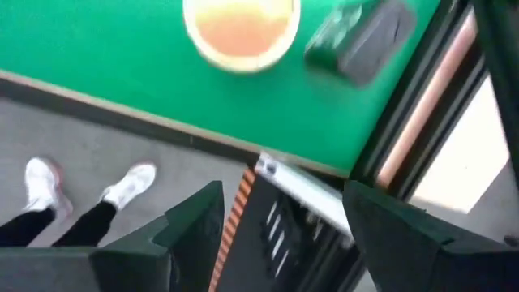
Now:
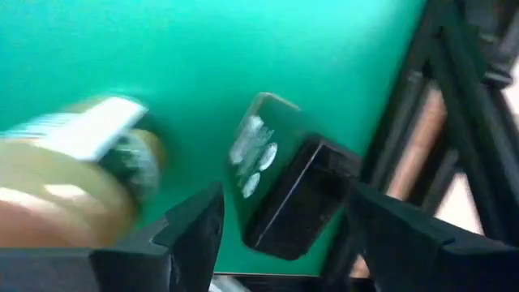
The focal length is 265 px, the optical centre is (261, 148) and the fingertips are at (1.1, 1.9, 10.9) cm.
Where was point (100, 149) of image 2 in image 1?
out of view
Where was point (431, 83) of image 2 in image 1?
[465, 12]
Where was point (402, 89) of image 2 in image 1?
[440, 21]
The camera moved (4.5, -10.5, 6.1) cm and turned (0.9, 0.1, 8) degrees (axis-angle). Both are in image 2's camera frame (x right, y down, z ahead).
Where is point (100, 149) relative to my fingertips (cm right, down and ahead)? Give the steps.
Same point in image 1: out of view, so can't triangulate
Estimated depth: about 9.3 cm
Right of the camera = (x - centre x) * depth / focal length = (100 - 261) * 9.3 / 265 = -5.7 cm
Down from the camera = (y - centre y) * depth / focal length = (149 - 148) * 9.3 / 265 = 0.0 cm
From the fingertips = (right, down, depth) - fingertips = (-5.7, 0.0, 9.3) - (1.1, 1.9, 10.9) = (-6.8, -1.9, -1.6) cm
Between the fingers? no
